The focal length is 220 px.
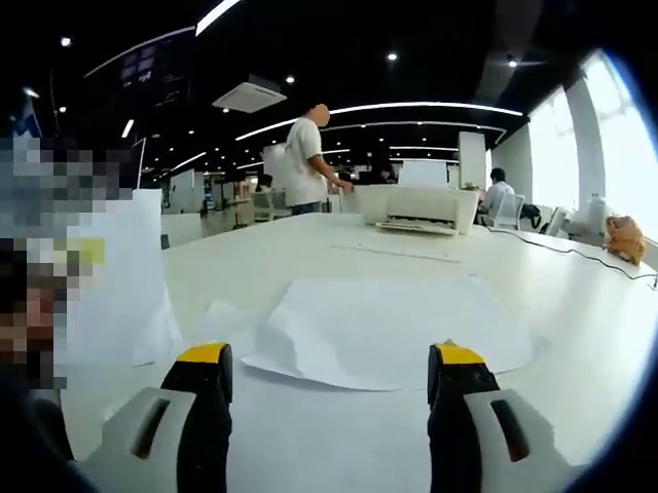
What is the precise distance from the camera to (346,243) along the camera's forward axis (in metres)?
0.518

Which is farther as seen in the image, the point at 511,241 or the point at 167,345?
the point at 511,241

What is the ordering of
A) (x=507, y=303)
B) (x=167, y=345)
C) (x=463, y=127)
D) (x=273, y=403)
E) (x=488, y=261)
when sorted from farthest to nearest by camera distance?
(x=463, y=127), (x=488, y=261), (x=507, y=303), (x=167, y=345), (x=273, y=403)

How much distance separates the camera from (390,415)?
0.104 m

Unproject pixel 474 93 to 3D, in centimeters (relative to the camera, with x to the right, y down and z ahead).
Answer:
(248.3, -266.6, 234.0)

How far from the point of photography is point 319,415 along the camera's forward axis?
10.8 centimetres

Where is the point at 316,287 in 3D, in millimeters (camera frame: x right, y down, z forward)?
(-18, 53, 298)

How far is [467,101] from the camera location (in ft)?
8.536

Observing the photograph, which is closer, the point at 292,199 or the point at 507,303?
the point at 507,303

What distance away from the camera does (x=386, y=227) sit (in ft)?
2.114

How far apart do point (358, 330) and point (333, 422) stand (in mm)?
105

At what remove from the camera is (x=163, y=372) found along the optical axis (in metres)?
0.122

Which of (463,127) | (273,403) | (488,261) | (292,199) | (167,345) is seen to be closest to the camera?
(273,403)

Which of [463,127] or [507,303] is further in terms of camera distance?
[463,127]

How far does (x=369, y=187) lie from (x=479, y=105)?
397.5cm

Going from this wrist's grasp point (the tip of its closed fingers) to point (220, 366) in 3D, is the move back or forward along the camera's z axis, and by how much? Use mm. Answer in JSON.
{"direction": "back", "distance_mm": 49}

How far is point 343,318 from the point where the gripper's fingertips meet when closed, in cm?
9.5

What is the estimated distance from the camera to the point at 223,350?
0.095 metres

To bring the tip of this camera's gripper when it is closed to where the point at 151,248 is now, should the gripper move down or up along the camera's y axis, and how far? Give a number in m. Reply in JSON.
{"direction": "up", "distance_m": 0.057}

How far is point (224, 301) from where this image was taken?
254mm

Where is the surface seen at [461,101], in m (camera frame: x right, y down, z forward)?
(2.358, -2.659, 2.654)

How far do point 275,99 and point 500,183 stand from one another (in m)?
3.485

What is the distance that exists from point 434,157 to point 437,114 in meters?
1.523

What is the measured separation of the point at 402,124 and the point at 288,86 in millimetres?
3118

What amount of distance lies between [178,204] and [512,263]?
3.739 metres

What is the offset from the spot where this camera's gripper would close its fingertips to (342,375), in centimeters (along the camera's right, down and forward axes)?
(-0.1, 4.0, 1.6)

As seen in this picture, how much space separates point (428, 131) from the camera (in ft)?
15.585
